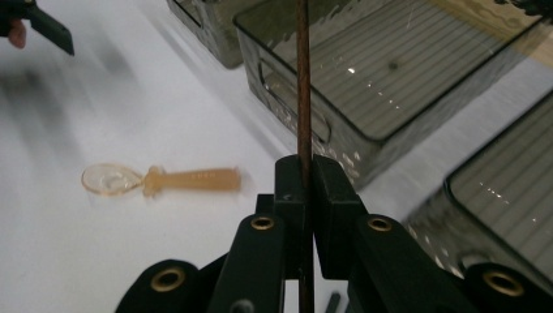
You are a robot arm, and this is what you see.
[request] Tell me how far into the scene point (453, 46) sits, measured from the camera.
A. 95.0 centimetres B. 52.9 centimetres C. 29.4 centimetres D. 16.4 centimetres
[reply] C. 29.4 centimetres
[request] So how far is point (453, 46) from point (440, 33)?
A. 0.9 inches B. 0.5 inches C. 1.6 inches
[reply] A. 0.9 inches
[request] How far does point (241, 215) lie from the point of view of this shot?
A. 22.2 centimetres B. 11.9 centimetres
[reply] A. 22.2 centimetres
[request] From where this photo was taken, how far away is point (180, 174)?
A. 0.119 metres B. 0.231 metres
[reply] B. 0.231 metres
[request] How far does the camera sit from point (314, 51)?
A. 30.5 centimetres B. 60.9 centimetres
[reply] A. 30.5 centimetres
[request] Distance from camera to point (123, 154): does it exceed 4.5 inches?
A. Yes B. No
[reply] A. Yes
